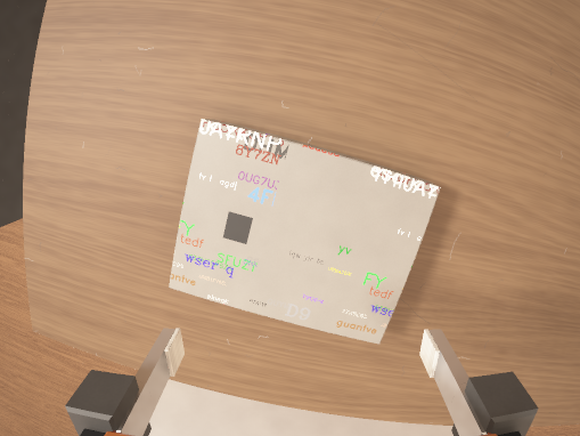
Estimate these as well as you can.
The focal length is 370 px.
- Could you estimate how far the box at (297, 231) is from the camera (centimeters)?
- Approximately 22.9 centimeters
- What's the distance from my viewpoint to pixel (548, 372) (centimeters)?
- Approximately 27.9 centimeters
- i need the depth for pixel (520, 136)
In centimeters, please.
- Approximately 23.2 centimeters
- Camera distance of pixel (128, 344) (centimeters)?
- Approximately 29.4 centimeters
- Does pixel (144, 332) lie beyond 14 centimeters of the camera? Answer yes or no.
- Yes
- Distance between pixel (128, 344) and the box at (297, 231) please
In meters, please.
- Approximately 0.191 meters
